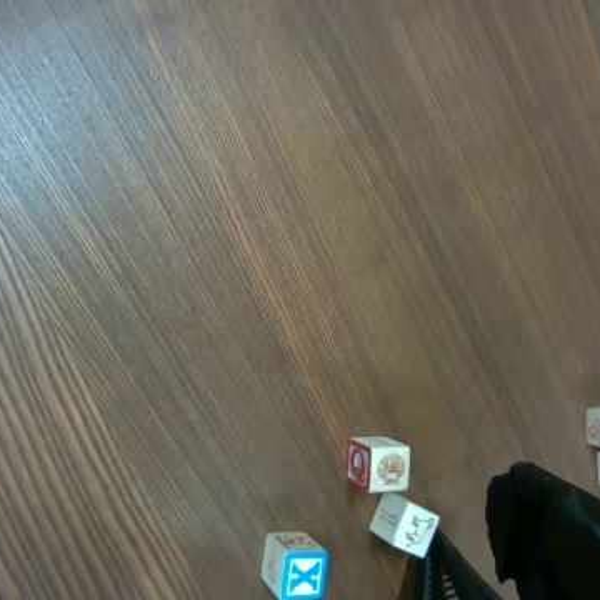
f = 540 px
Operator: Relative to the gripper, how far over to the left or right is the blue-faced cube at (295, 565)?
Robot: right by 3.3 centimetres
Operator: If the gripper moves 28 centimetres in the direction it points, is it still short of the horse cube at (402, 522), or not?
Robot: nope
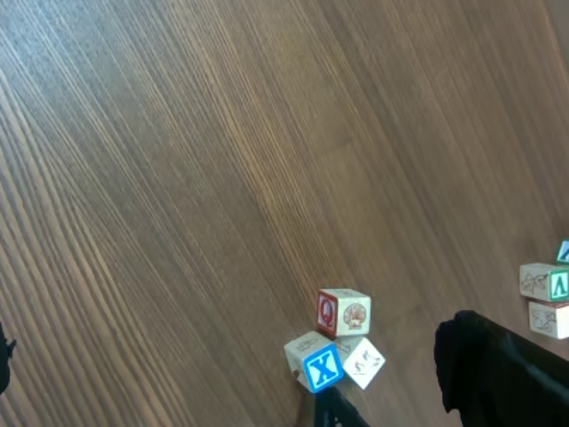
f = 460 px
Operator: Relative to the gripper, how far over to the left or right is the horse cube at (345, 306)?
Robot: right by 9.0 centimetres
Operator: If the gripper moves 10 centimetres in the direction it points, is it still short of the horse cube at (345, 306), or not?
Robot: yep
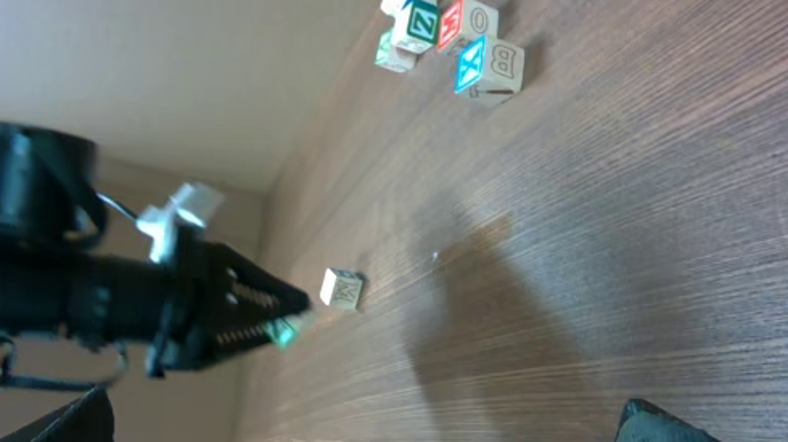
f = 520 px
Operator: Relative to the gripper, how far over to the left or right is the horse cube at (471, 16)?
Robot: right by 7.1 centimetres
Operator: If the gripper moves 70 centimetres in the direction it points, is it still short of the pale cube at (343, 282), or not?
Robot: nope
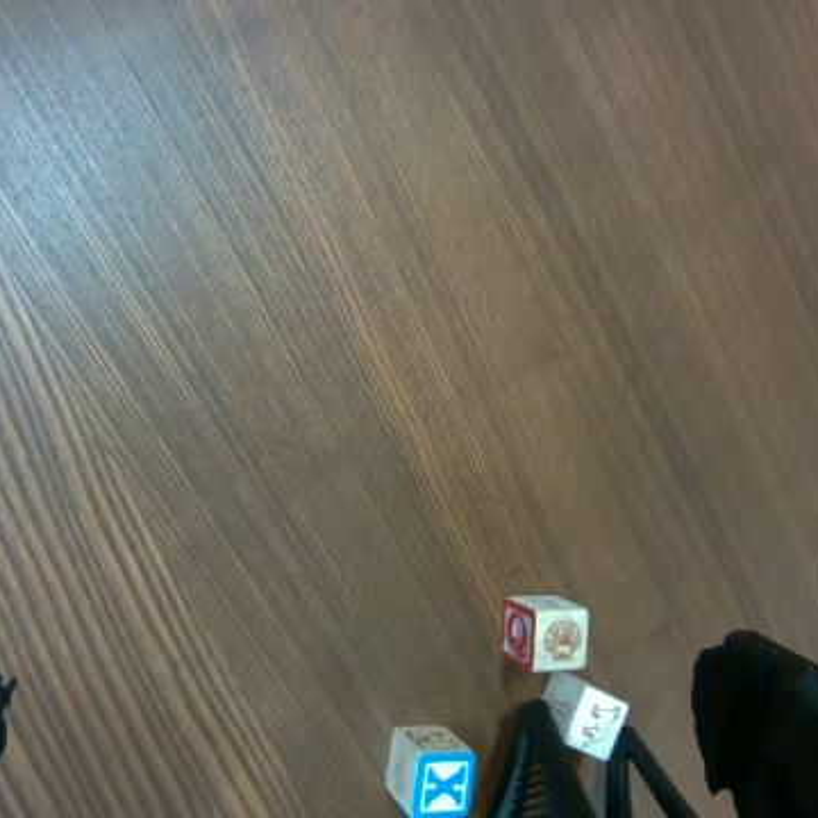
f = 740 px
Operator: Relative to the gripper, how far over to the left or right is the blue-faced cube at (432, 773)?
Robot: right by 3.3 centimetres
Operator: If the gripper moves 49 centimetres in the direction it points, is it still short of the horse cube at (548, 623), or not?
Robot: nope
